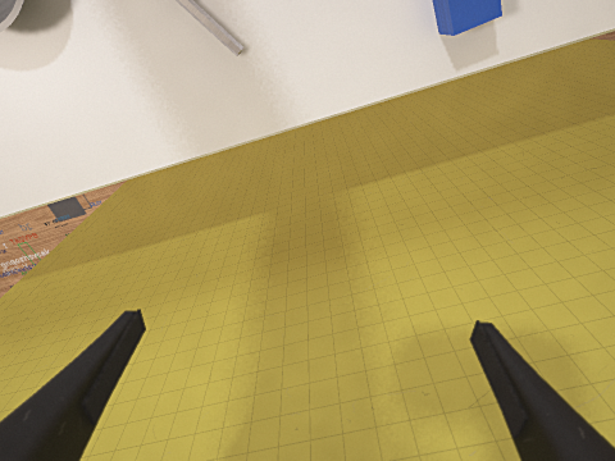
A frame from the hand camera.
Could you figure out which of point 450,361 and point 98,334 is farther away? point 98,334
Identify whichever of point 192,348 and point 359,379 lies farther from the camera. point 192,348
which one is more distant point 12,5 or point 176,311 point 176,311
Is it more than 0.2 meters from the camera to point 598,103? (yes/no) yes
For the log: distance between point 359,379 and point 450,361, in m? 0.047 meters
